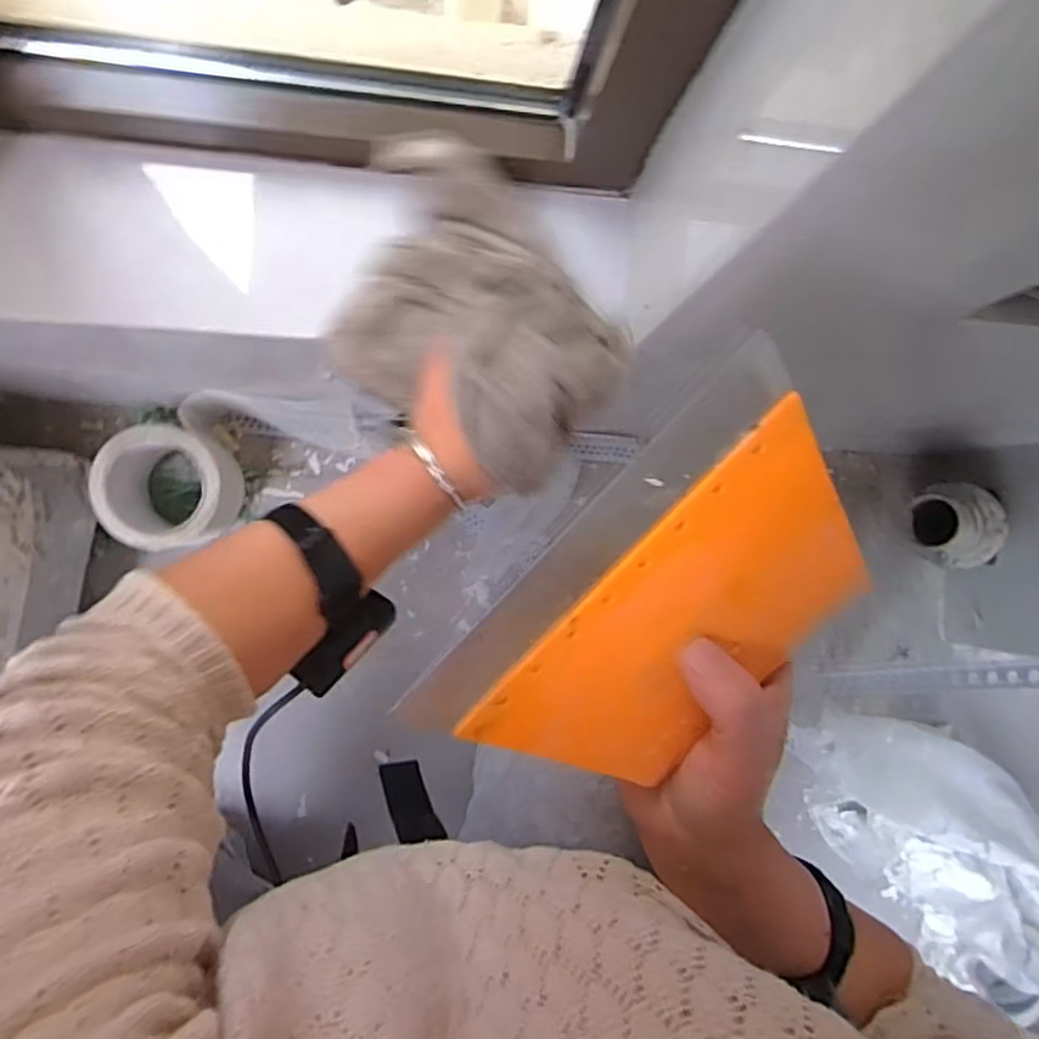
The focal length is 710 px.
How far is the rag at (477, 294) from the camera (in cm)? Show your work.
Edge pixels: (375, 161), (628, 352)
True size across the line of sight: about 19.9 cm
Size in the image = sqrt((628 - 375)^2 + (352 - 161)^2) = 317 px
Distance from the camera = focal length * true size / size in the image = 710 * 19.9 / 317 = 44.6 cm
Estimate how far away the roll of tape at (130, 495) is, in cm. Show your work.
Edge pixels: (87, 488), (245, 488)
True size across the line of sight: about 15.1 cm
Size in the image = 245 - 87 = 158 px
Distance from the camera = focal length * true size / size in the image = 710 * 15.1 / 158 = 67.9 cm
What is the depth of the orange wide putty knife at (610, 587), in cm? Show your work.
Edge pixels: (777, 350), (414, 723)
True size across the line of sight: about 19.3 cm
Size in the image = sqrt((777 - 414)^2 + (723 - 350)^2) = 520 px
Distance from the camera = focal length * true size / size in the image = 710 * 19.3 / 520 = 26.4 cm
